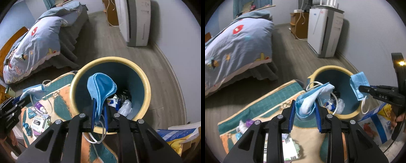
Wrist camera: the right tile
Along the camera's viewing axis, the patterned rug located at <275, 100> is 0.273 m out.
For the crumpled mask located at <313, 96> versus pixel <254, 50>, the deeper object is pixel <254, 50>.
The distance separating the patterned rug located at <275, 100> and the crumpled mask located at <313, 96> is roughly 0.210 m.
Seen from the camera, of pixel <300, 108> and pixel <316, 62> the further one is pixel <316, 62>.
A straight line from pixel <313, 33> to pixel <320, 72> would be 0.678 m long.
